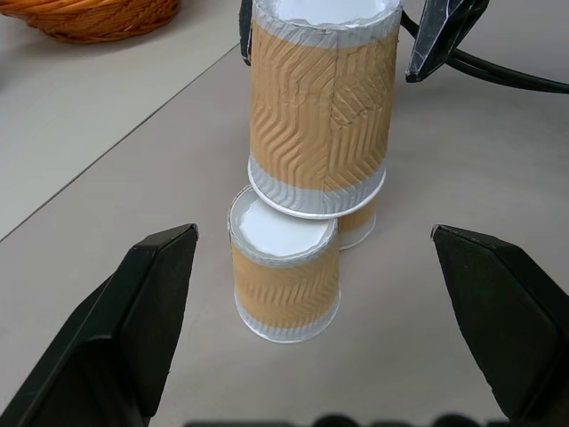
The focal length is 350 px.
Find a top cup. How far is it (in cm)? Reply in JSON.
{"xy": [323, 76], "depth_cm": 11.4}
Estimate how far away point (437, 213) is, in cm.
26.4
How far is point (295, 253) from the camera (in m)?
0.16
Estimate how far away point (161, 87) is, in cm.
37.6
